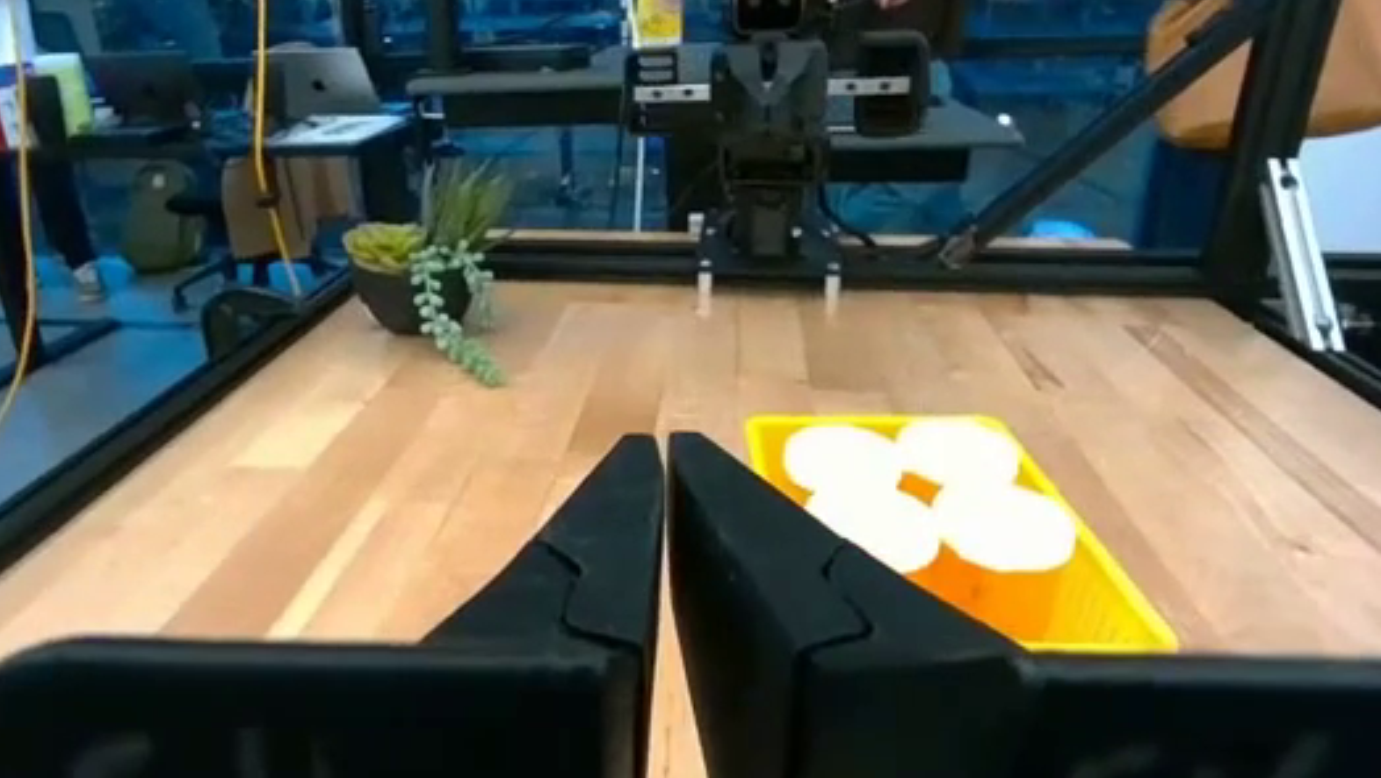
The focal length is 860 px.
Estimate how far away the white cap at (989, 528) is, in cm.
29.5
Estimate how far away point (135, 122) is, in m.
2.345
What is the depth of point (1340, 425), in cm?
48.8
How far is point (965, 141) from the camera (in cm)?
105.8
